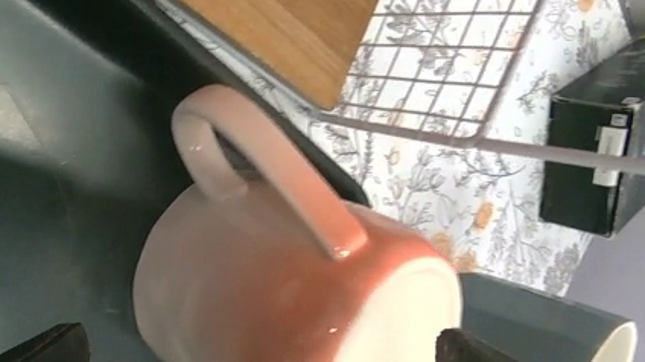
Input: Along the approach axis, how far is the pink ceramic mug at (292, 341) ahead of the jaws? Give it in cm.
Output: 0.9 cm forward.
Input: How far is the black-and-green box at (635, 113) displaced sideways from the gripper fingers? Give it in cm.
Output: Estimate: 22.9 cm right.
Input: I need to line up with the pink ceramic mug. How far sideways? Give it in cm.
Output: Best guess: 0.9 cm right.
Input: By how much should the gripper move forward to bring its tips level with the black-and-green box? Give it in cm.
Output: About 22.8 cm.
